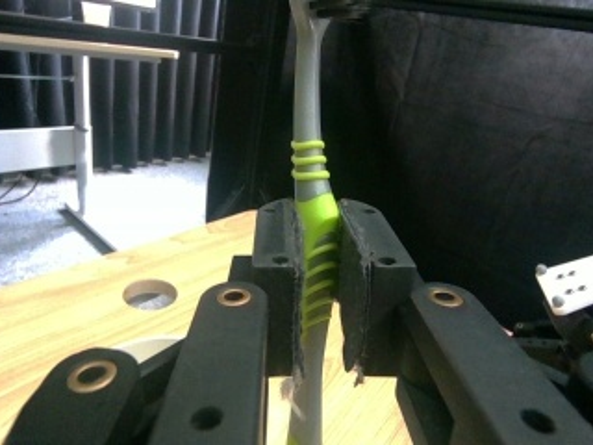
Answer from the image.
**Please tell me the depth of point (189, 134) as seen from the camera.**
Its depth is about 228.1cm.

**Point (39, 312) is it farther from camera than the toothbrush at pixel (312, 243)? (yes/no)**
Yes.

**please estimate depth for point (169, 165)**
The depth is 227.1cm.

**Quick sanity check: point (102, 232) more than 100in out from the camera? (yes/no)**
No.

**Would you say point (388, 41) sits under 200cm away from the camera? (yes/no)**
Yes.

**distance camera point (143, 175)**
Maybe 206.8cm.

